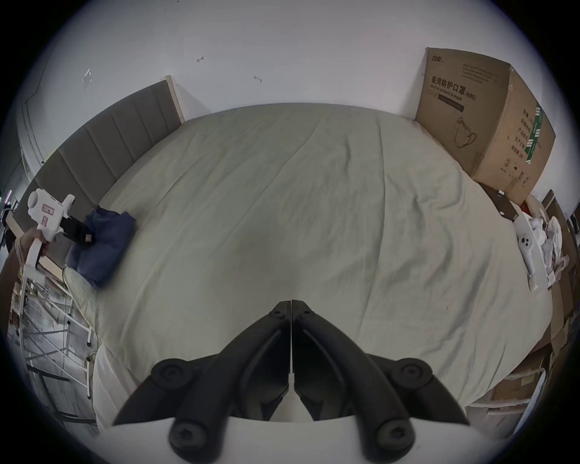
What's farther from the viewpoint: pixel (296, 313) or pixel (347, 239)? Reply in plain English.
I think pixel (347, 239).
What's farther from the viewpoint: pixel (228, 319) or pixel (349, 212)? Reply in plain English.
I think pixel (349, 212).
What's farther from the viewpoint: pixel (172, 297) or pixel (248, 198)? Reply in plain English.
I think pixel (248, 198).
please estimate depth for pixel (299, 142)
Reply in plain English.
43.6 cm.
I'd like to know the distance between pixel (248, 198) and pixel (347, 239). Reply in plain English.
The distance is about 19.1 cm.
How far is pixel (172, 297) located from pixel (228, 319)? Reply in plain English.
Estimated: 10.0 cm.
